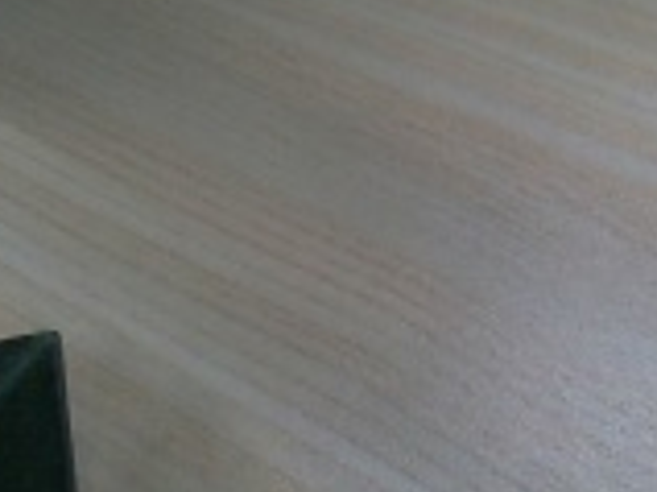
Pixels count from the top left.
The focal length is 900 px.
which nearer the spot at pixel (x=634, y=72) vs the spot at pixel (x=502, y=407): the spot at pixel (x=502, y=407)
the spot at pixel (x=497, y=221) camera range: 11.6 centimetres
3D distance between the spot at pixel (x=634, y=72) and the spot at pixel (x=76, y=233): 8.0 centimetres
